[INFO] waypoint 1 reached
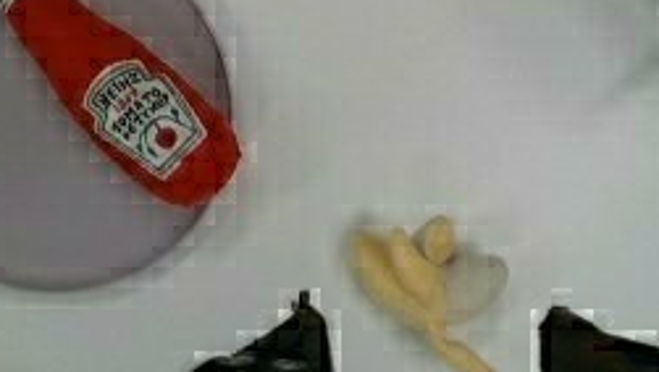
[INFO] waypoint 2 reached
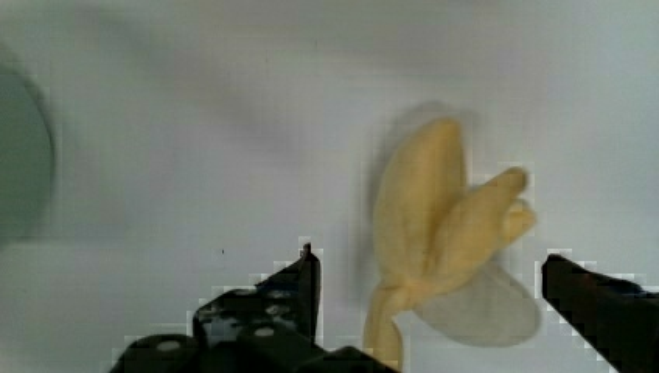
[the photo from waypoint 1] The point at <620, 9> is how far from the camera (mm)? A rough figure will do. Somewhere near 596 millimetres.
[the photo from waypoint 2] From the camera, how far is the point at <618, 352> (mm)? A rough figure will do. Its depth is about 128 millimetres.
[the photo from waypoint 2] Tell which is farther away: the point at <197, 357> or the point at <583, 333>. The point at <583, 333>, I'd say.
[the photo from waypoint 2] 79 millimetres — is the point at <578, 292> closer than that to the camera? Nope
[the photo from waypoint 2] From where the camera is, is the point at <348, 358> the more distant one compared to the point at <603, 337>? Nope
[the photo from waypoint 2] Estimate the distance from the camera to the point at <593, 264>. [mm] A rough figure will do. 225 millimetres from the camera.
